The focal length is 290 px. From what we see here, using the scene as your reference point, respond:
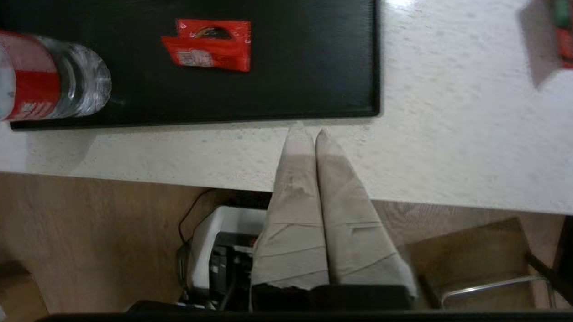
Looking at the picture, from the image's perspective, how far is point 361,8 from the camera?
23.4cm

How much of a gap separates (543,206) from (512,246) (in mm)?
1080

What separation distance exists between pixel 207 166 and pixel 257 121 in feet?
0.218

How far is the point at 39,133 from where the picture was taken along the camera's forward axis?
0.932 feet

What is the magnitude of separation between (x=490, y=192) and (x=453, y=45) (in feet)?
0.402

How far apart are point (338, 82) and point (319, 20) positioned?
0.171 ft

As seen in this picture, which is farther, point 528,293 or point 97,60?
point 528,293

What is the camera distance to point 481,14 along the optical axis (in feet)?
0.707

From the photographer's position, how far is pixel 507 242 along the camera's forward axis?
1.071 meters

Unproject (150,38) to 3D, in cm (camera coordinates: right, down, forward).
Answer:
(-12.1, -10.9, 26.0)

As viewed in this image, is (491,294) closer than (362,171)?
No

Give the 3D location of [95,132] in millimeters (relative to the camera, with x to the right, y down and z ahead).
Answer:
(-180, -26, 277)

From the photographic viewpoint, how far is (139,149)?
280 millimetres

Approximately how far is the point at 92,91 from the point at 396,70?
253 mm

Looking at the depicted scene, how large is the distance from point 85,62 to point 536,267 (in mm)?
1414

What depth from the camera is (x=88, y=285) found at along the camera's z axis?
55.07 inches

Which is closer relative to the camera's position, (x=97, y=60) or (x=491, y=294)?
(x=97, y=60)

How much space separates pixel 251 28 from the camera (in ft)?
0.811

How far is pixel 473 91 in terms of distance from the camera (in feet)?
0.742

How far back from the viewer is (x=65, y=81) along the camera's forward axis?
219 mm

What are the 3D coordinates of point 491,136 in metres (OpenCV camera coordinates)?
(0.162, -0.019, 0.230)
